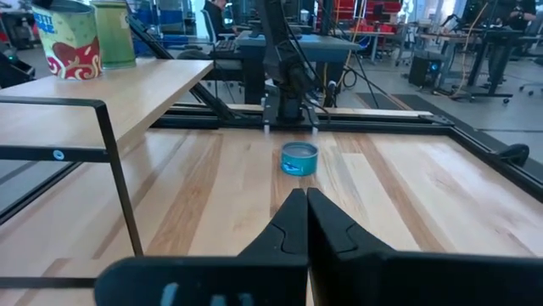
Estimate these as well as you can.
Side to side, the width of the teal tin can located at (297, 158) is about sixty millimetres.
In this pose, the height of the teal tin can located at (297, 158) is thirty-one millimetres.
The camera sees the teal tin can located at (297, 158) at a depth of four hundred fifty-one millimetres.
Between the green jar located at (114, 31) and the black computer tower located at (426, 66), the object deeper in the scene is the black computer tower.
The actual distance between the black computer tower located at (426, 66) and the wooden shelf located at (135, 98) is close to four thousand nine hundred thirty-five millimetres.
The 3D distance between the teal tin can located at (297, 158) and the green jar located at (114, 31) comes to three hundred sixty-one millimetres.
